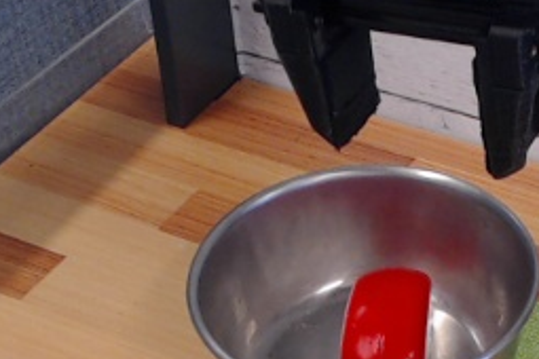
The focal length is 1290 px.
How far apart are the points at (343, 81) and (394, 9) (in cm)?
3.7
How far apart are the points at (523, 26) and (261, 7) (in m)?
0.087
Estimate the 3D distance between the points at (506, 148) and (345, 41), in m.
0.061
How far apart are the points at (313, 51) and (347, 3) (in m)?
0.017
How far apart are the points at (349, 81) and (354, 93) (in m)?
0.005
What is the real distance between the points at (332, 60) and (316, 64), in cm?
0.9
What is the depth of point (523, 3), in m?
0.325
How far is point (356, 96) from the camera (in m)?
0.387
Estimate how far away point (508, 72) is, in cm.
33.2
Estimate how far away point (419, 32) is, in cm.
34.9
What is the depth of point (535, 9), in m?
0.325
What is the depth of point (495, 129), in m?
0.349
